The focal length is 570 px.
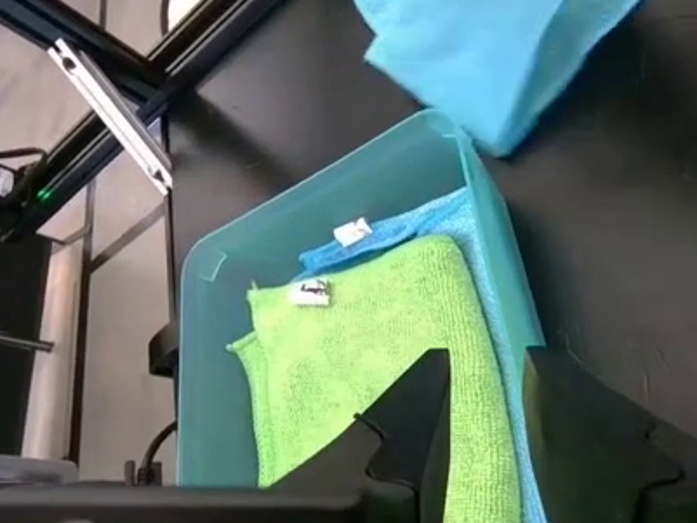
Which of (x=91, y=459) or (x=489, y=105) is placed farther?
(x=91, y=459)

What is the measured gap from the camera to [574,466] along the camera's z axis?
0.072 meters

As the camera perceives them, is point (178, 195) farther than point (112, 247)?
No

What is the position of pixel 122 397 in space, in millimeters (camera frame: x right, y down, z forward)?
(-788, 482, 2105)

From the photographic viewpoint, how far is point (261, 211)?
0.316m

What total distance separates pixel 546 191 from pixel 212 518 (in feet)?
0.912

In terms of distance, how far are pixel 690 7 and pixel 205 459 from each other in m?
0.340

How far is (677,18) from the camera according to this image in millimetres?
267

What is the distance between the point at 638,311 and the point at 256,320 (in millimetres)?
200

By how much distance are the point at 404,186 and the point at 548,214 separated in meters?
0.077

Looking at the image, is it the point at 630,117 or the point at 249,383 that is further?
the point at 249,383

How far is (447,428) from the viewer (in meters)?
0.085

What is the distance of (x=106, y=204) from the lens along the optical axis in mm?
2744

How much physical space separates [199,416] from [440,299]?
0.151 metres

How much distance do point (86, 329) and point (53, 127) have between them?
991mm

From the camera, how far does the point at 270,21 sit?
0.527 meters

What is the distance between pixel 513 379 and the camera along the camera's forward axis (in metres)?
0.224

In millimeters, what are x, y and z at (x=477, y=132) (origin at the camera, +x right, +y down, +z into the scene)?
(74, -73, 316)

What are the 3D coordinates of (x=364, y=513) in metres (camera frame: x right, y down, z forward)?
(0.001, 0.015, 0.034)

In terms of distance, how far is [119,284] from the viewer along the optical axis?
94.91 inches

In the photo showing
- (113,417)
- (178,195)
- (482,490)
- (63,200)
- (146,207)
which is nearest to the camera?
(482,490)

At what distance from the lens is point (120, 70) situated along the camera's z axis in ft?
1.832

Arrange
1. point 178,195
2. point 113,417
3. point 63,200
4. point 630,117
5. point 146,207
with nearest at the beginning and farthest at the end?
point 630,117
point 178,195
point 63,200
point 113,417
point 146,207
